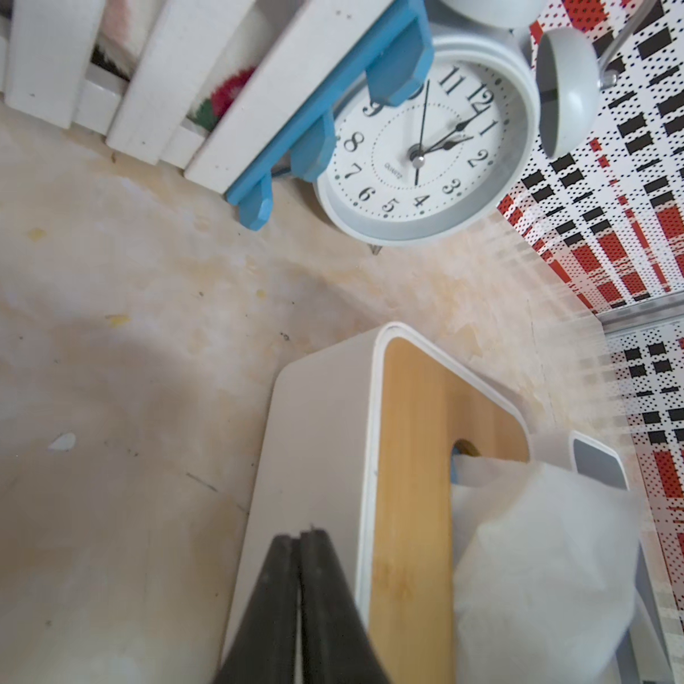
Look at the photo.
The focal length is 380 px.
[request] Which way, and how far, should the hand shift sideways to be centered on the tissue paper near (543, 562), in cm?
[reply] right 7.4
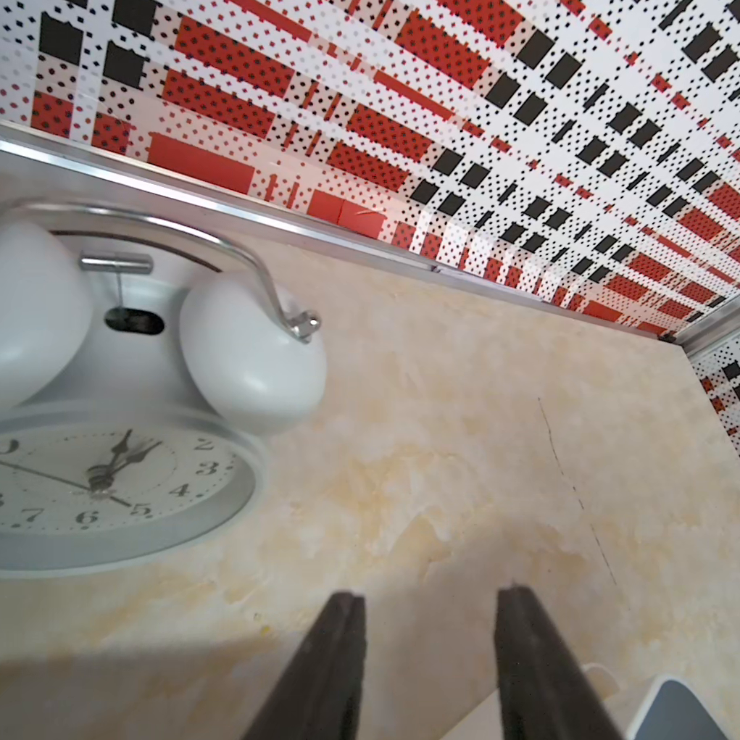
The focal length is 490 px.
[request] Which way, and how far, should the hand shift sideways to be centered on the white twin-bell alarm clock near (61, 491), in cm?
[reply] left 11.9
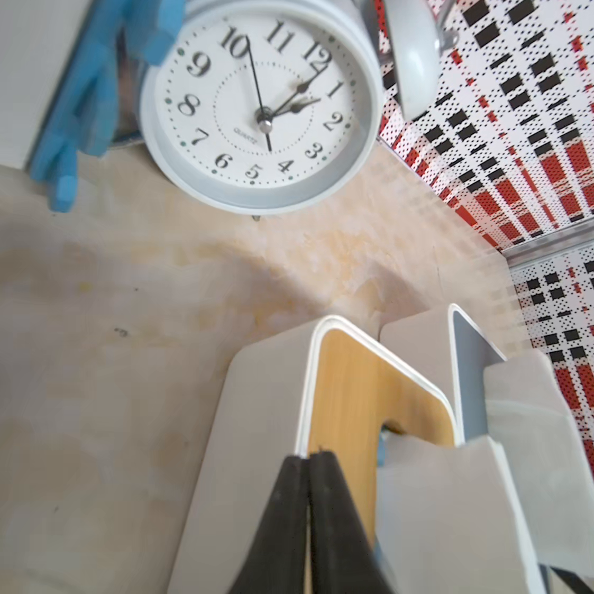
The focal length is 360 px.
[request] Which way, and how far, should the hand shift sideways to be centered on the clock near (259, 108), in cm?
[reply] left 2.0
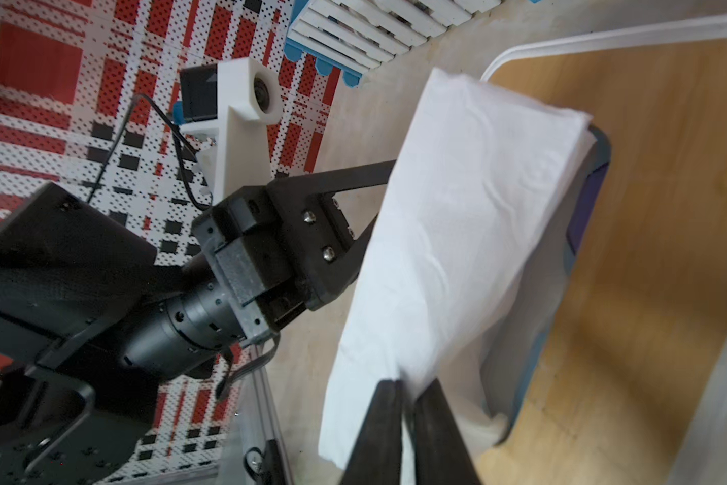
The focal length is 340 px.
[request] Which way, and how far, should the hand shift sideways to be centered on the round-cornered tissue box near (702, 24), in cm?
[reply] right 8.4
